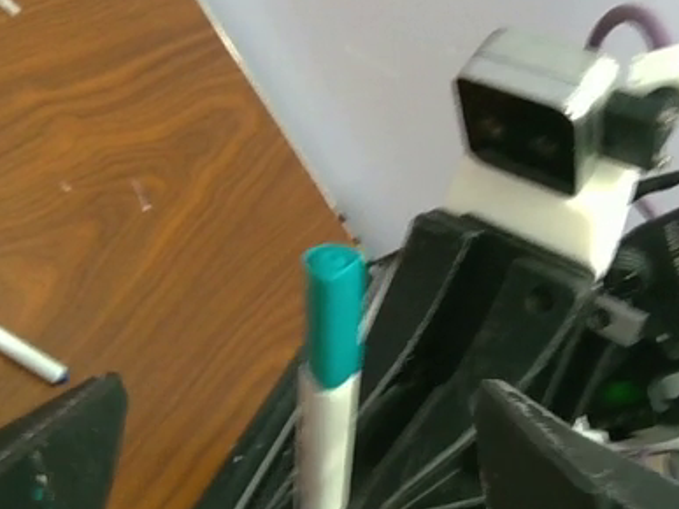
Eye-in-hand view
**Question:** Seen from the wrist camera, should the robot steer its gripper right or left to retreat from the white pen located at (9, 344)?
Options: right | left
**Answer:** right

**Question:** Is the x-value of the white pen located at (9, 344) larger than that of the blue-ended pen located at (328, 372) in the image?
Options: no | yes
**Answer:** no

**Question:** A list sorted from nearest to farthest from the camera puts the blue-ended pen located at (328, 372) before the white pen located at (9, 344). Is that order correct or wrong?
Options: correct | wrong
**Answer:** correct

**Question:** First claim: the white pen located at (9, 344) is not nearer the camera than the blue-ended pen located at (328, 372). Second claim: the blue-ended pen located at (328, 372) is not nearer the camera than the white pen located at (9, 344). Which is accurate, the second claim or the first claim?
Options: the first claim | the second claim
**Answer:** the first claim

